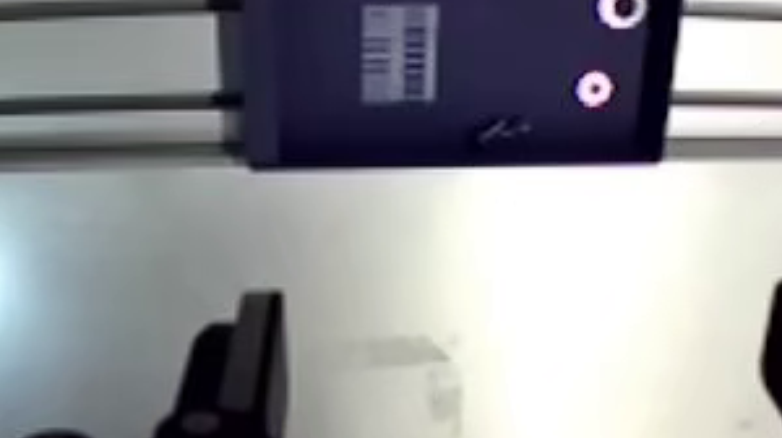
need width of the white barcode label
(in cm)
3.7 cm
